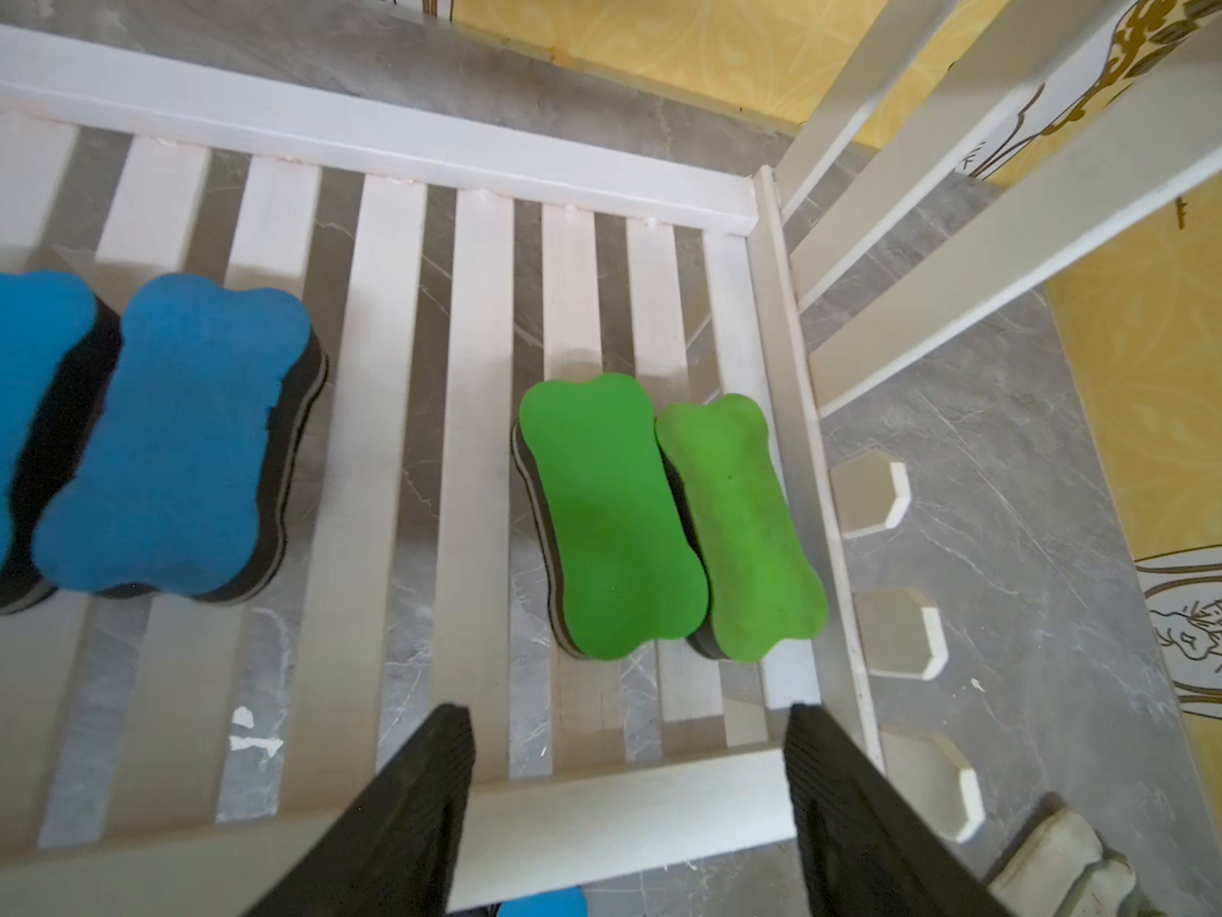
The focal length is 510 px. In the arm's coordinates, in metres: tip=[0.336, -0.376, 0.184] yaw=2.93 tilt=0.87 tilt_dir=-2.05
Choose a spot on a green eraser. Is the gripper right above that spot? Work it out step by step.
Green eraser: at (767, 594)
Going straight down, the gripper lands at: (569, 710)
Gap right in the picture: about 0.049 m
Gap up in the picture: about 0.027 m
Picture right, in the arm's axes = (cos(yaw), sin(yaw)) = (cos(2.93), sin(2.93)) = (-0.978, 0.210)
Picture up, in the arm's axes = (-sin(yaw), cos(yaw)) = (-0.210, -0.978)
Move = gap right * picture right + gap up * picture up = 0.049 * (-0.978, 0.210) + 0.027 * (-0.210, -0.978) = (-0.054, -0.016) m
New position = tip + move = (0.336, -0.376) + (-0.054, -0.016) = (0.282, -0.392) m
Length of the move = sqrt((-0.054)^2 + (-0.016)^2) = 0.056 m
Lined up (within 0.02 m)? 0.056 >= 0.02, so no
